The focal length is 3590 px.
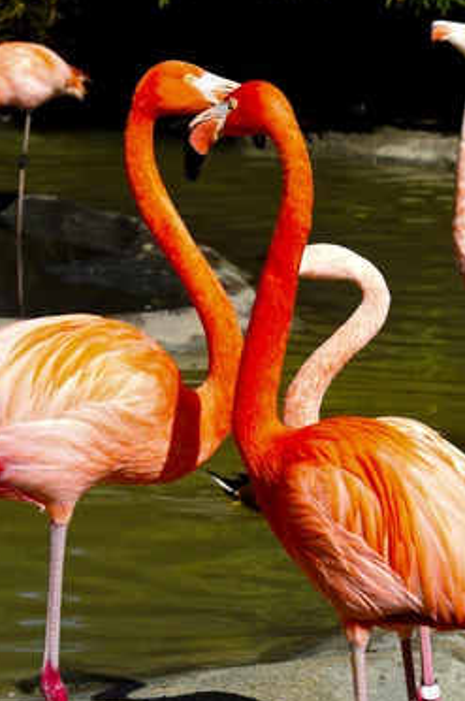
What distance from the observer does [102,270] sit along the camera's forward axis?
20212mm

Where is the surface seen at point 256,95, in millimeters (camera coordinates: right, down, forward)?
(44, -460, 6483)

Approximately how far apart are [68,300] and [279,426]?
481 inches

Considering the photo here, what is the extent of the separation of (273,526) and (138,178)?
4.44 feet

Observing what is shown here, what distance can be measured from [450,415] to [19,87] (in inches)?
379

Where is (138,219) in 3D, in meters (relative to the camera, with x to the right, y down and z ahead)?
(-0.57, -0.80, 21.87)

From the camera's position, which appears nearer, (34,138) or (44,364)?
(44,364)

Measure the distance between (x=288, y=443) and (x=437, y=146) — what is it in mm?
24029

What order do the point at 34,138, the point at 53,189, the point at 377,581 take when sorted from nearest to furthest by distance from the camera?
1. the point at 377,581
2. the point at 53,189
3. the point at 34,138

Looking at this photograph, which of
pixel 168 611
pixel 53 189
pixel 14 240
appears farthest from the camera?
pixel 53 189

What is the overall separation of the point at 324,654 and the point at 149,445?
199 centimetres

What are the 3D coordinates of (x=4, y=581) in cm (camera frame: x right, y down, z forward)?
(-71, 72, 1120)

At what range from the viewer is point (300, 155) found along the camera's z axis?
6.44 meters

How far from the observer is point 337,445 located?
255 inches

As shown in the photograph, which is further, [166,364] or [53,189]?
[53,189]

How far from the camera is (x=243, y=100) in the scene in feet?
21.4

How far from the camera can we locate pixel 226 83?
762 cm

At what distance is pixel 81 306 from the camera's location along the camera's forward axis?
60.4 ft

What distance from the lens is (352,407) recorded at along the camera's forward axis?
15422 millimetres

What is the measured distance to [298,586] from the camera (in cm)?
1147

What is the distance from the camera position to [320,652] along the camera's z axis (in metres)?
9.70

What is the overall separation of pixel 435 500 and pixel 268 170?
884 inches

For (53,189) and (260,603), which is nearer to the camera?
(260,603)
